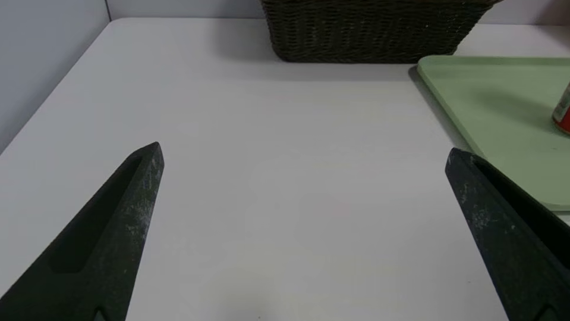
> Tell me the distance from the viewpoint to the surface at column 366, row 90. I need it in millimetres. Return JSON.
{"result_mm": 442}
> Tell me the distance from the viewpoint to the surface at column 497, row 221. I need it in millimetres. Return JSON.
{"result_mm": 97}
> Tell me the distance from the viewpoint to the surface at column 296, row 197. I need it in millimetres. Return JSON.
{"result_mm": 303}
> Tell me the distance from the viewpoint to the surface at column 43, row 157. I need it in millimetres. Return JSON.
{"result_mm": 328}
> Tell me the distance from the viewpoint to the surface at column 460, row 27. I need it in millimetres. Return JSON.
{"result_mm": 462}
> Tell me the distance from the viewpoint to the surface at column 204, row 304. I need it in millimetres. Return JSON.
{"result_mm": 228}
